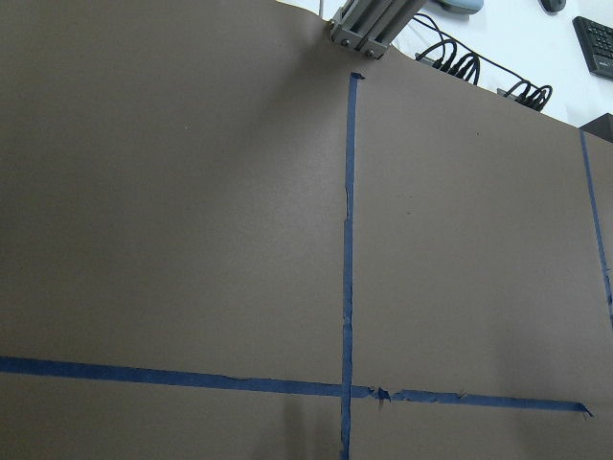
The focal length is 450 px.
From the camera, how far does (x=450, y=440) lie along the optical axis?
421mm

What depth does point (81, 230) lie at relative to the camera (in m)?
0.34

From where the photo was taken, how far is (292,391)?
372 millimetres

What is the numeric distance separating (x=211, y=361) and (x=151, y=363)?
45mm

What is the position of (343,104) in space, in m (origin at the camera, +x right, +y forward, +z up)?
(0.040, 0.491, 0.141)

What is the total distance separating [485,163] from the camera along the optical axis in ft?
1.84

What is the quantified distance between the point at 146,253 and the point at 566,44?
3.253 ft

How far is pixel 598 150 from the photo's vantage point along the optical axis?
68.2cm

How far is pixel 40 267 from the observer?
12.66 inches

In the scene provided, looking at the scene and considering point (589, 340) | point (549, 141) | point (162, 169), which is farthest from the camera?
point (549, 141)

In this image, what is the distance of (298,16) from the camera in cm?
49.9

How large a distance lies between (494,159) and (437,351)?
27.0 centimetres

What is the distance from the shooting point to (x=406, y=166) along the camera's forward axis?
1.651ft

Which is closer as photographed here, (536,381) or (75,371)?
(75,371)

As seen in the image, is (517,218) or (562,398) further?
(517,218)

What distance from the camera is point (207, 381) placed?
34.6 centimetres

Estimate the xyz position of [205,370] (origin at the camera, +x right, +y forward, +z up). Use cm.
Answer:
(-7.9, 34.8, -10.8)

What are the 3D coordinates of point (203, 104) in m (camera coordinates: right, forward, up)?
(-0.097, 0.418, 0.120)

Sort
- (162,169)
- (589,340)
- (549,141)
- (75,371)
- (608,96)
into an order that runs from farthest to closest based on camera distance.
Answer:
(608,96) → (549,141) → (589,340) → (162,169) → (75,371)

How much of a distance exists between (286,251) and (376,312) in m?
0.11

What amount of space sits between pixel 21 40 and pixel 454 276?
462 millimetres

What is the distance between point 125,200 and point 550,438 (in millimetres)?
488

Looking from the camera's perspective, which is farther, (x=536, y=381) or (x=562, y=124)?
(x=562, y=124)
